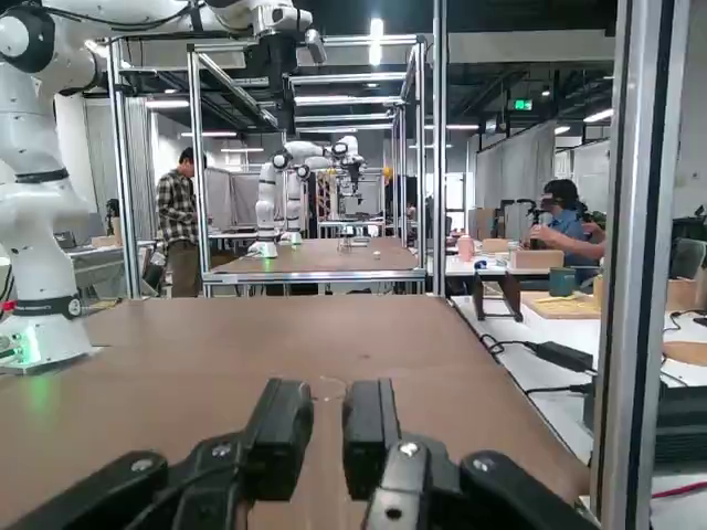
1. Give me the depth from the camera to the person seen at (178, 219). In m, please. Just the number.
3.51
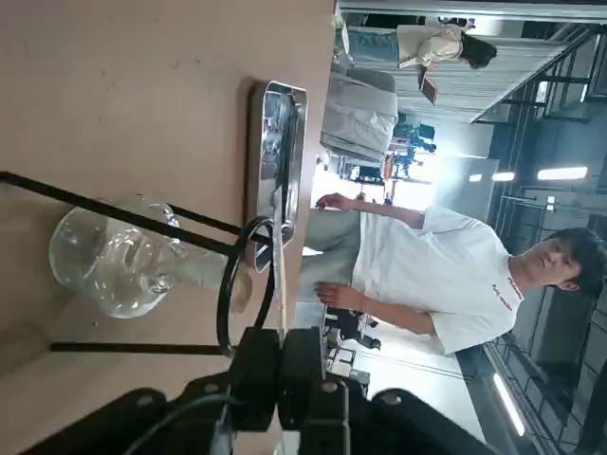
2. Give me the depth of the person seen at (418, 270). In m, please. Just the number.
1.17
